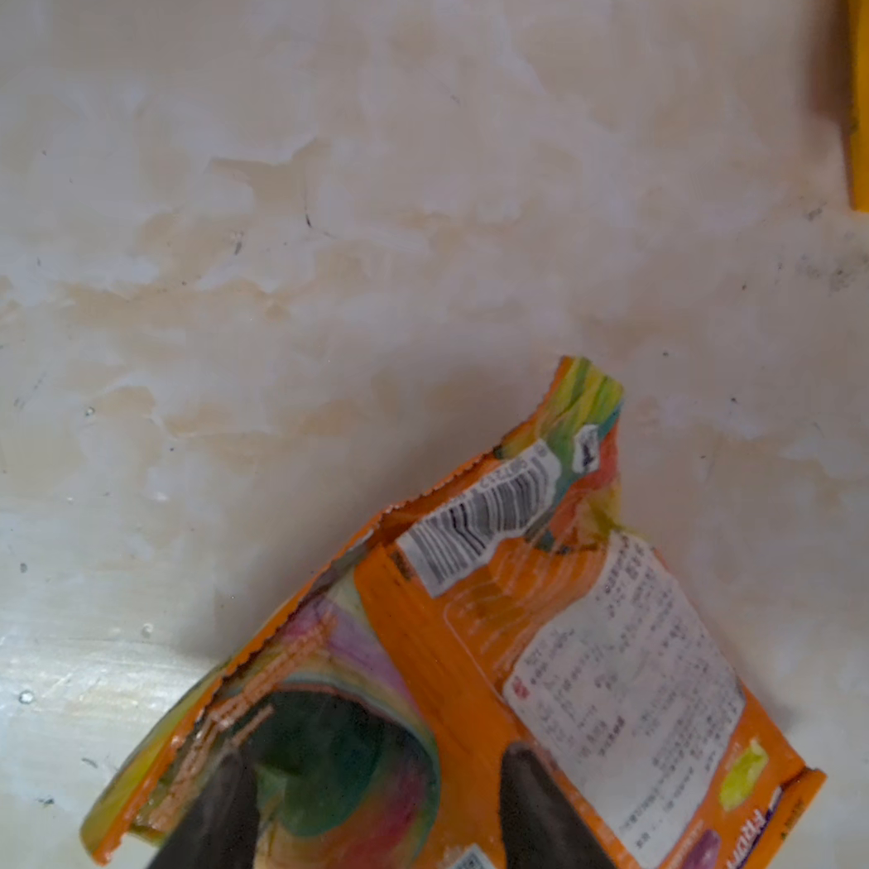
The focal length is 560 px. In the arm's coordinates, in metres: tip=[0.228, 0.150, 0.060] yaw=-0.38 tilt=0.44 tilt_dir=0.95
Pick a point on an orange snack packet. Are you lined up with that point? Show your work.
Orange snack packet: pixel (499, 621)
Where the gripper would land: (361, 742)
Error right in the image ≈ 0.026 m
Error up in the image ≈ 0.020 m
Image right, in the arm's axes = (cos(yaw), sin(yaw)) = (cos(-0.38), sin(-0.38)) = (0.929, -0.371)
Image up, in the arm's axes = (-sin(yaw), cos(yaw)) = (0.371, 0.929)
Move = error right * image right + error up * image up = 0.026 * (0.929, -0.371) + 0.020 * (0.371, 0.929) = (0.032, 0.009) m
New position = tip + move = (0.228, 0.150) + (0.032, 0.009) = (0.260, 0.159) m
Distance to move = sqrt(0.032^2 + 0.009^2) = 0.033 m
Lined up (within 0.02 m)? 0.033 >= 0.02, so no
